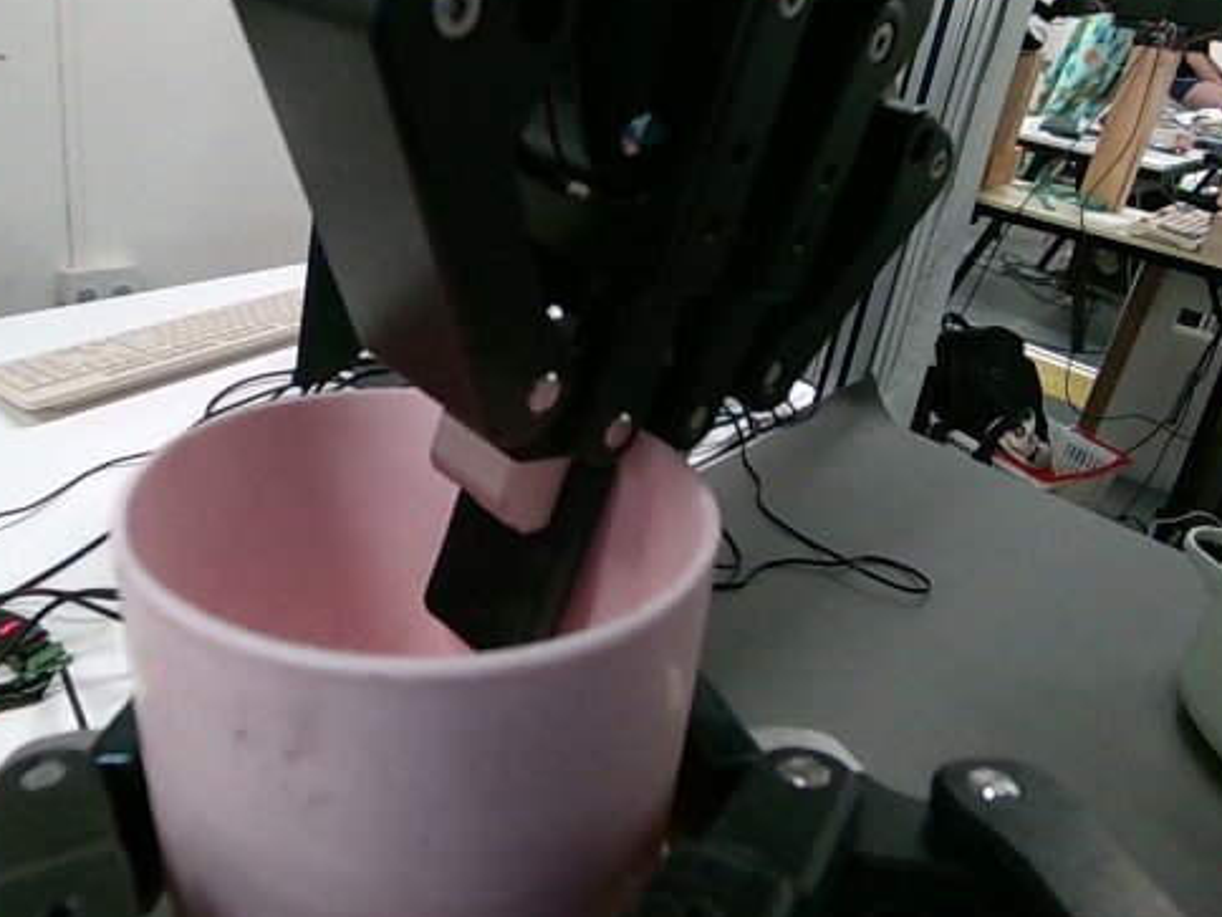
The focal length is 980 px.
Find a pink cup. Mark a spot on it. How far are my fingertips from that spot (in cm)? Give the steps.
Where the fingertips would meet: pixel (436, 706), depth ~ 16.4 cm
Pink cup: pixel (357, 769), depth ~ 9.3 cm
Ahead = object depth - fingertip depth = 9.3 - 16.4 = -7.1 cm
Right of the fingertips ~ -0.3 cm
Down from the fingertips ~ -2.1 cm
Distance = sqrt(ahead**2 + right**2 + down**2) = sqrt((-7.1)**2 + (-0.3)**2 + (-2.1)**2) = 7.4 cm
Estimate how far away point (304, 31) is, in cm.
9.8
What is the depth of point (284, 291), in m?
1.33
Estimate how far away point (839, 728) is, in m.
0.70
